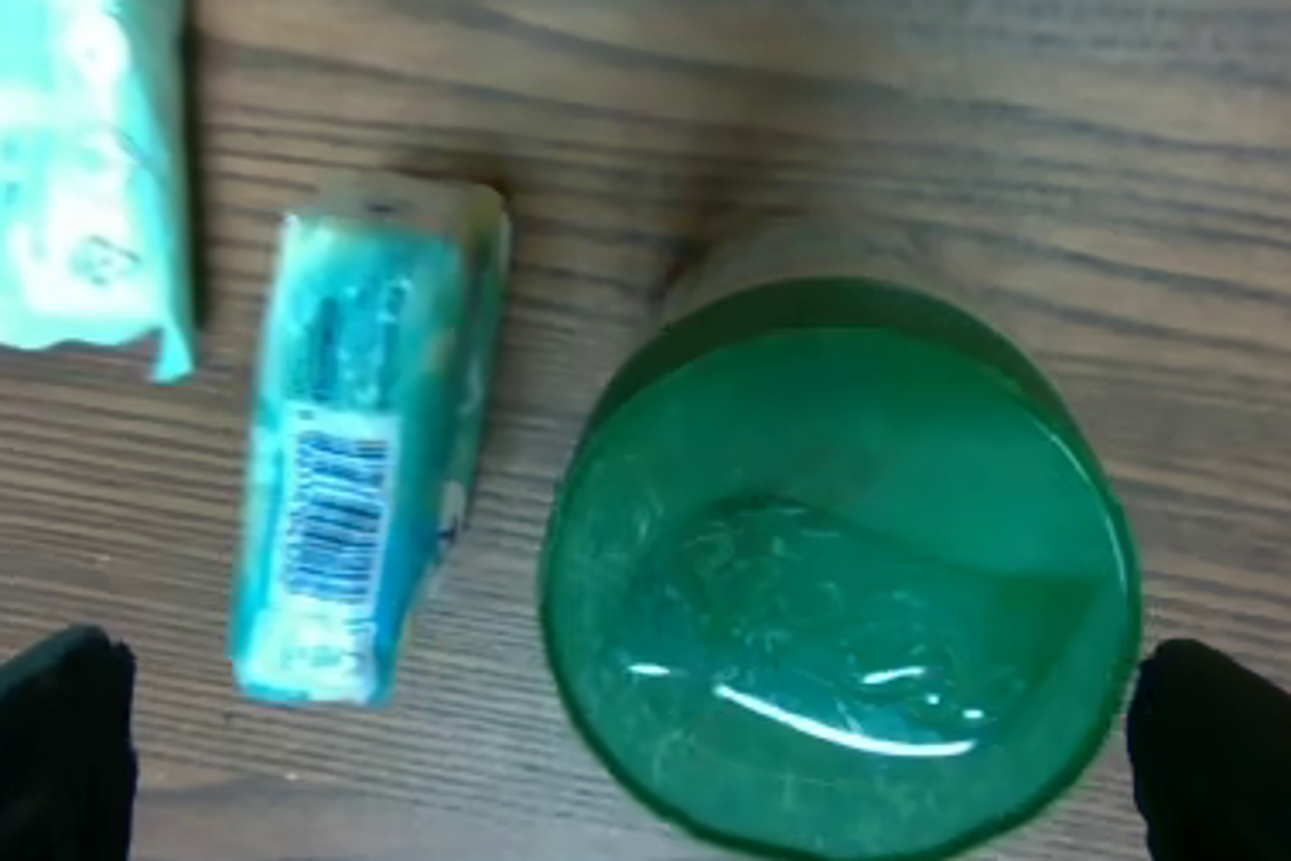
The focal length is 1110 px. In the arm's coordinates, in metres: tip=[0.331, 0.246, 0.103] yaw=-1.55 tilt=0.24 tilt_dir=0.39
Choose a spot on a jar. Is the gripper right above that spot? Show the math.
Jar: at (838, 572)
Going straight down, the gripper lands at: (680, 558)
Error right in the image ≈ 0.017 m
Error up in the image ≈ 0.000 m
Image right, in the arm's axes = (cos(yaw), sin(yaw)) = (cos(-1.55), sin(-1.55)) = (0.021, -1.000)
Image up, in the arm's axes = (-sin(yaw), cos(yaw)) = (1.000, 0.021)
Move = error right × image right + error up × image up = 0.017 × (0.021, -1.000) + 0.000 × (1.000, 0.021) = (0.000, -0.017) m
New position = tip + move = (0.331, 0.246) + (0.000, -0.017) = (0.331, 0.229) m
Length of the move = √(0.000² + (-0.017)²) = 0.017 m
Lined up (within 0.02 m)? 0.017 < 0.02, so yes
